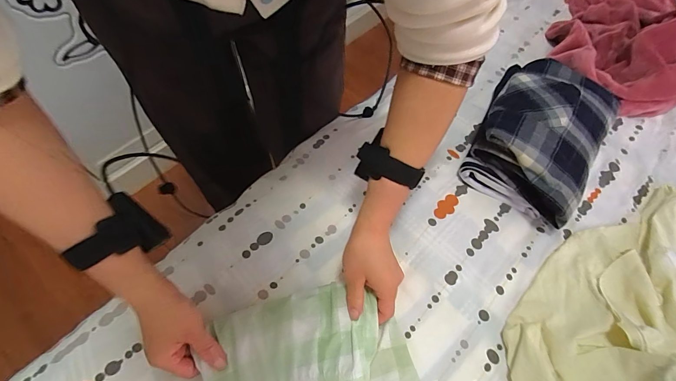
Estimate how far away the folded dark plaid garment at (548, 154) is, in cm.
51.7
